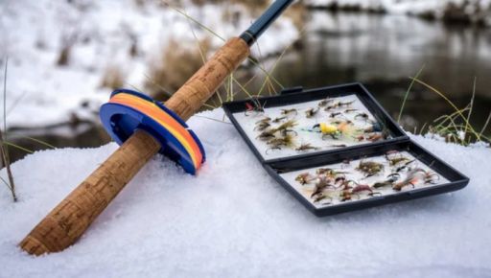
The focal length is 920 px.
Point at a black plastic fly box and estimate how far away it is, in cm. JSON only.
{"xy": [339, 149], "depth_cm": 78.3}
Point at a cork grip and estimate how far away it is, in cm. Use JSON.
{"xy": [127, 160], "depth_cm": 73.5}
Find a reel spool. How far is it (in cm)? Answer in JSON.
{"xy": [153, 124], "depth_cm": 73.4}
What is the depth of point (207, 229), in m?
0.71
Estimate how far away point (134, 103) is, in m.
0.72
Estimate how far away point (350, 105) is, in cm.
87.2
